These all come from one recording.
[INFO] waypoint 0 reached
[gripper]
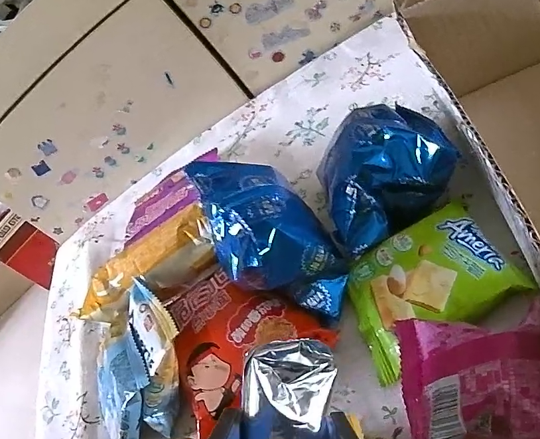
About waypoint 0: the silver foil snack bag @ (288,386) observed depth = 12.5cm
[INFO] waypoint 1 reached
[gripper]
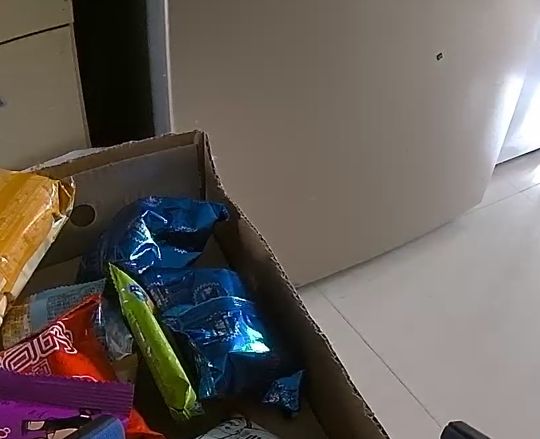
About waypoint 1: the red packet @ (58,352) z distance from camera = 18.8cm
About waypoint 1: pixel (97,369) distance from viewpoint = 19.4cm
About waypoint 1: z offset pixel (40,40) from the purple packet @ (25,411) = 27.4cm
